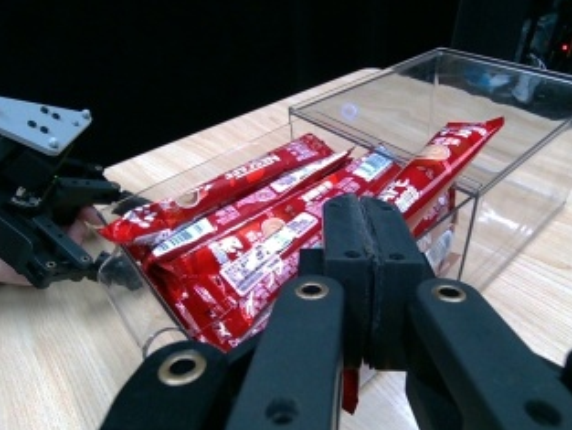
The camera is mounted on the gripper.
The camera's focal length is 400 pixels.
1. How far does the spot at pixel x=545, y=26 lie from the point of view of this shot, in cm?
153.2cm.
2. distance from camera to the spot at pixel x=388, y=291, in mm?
78mm.
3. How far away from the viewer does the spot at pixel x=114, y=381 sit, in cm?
26.2cm.
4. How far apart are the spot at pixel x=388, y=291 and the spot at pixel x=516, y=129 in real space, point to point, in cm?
34.3cm.
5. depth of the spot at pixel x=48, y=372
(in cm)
27.4cm.
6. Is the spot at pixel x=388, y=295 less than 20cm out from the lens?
Yes.
